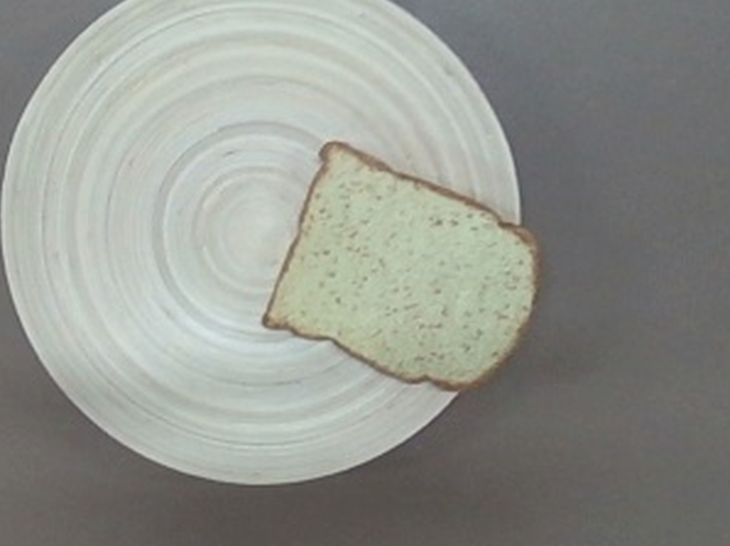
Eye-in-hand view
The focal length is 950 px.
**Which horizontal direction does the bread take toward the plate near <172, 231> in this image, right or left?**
Left.

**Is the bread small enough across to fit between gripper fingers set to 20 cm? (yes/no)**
Yes.

